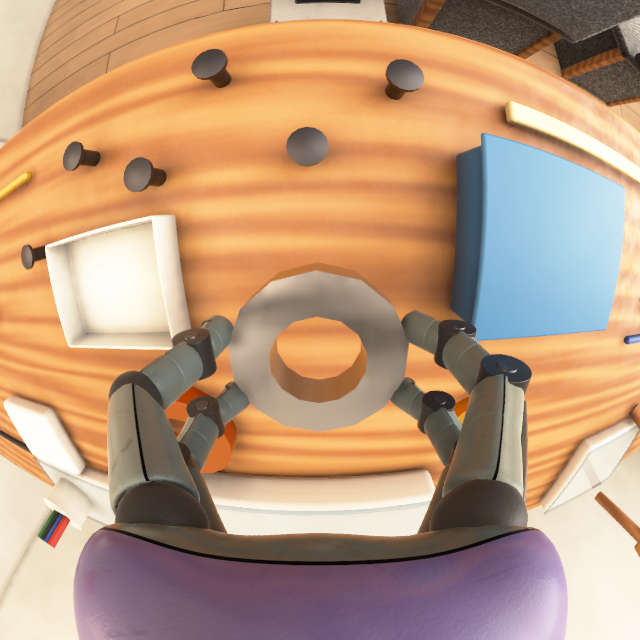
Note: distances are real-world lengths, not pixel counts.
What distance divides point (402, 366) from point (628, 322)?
1.464 feet

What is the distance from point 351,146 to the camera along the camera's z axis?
0.613ft

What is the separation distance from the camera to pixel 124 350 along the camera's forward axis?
25.2 cm

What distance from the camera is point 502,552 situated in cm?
2.2

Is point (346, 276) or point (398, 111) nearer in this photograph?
point (346, 276)

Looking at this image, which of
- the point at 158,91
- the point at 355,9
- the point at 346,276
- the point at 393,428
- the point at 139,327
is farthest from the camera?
the point at 355,9

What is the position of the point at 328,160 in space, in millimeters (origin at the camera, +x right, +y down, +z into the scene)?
(7, -122, 191)

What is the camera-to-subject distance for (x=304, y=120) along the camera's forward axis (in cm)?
17.9

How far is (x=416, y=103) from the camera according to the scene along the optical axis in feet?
0.559

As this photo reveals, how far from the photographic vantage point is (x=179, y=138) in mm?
180

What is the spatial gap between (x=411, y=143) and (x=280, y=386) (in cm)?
20.2

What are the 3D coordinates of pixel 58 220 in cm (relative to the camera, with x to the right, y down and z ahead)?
(-28.6, -10.9, 19.7)

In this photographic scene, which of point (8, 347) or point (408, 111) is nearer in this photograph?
point (408, 111)

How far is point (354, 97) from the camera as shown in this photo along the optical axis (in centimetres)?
17.1

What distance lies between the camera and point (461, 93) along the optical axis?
6.41 inches

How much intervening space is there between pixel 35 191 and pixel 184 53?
0.766 feet

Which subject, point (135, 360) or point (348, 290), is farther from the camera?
point (135, 360)

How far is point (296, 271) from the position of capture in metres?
0.122

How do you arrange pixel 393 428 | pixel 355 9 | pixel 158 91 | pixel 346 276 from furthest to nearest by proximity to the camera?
pixel 355 9
pixel 393 428
pixel 158 91
pixel 346 276

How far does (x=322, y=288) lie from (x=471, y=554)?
10.3cm

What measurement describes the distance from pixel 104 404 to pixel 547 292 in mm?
498

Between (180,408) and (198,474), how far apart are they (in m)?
0.185

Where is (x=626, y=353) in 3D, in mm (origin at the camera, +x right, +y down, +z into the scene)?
(507, 55, 259)
